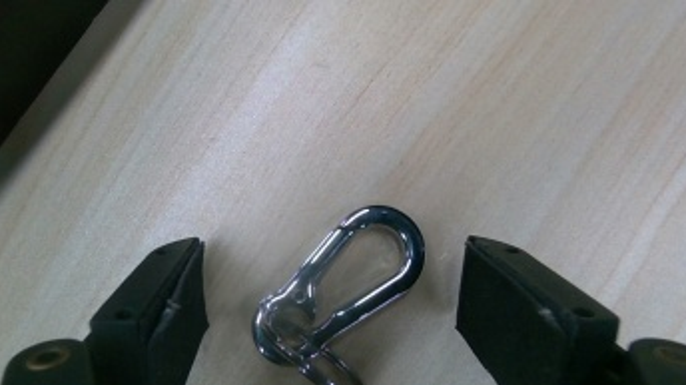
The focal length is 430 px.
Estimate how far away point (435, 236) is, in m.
0.113
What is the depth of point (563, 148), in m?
0.114
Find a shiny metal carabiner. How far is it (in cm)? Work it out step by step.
Pixel: (292, 344)
Endpoints: (301, 372), (378, 205)
Size in the image = √((378 − 301)² + (372 − 205)²) = 184 px
Actual size ≈ 4.6 cm
Depth = focal length × actual size / size in the image = 430 × 4.6 / 184 = 10.7 cm
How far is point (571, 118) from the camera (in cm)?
11.4
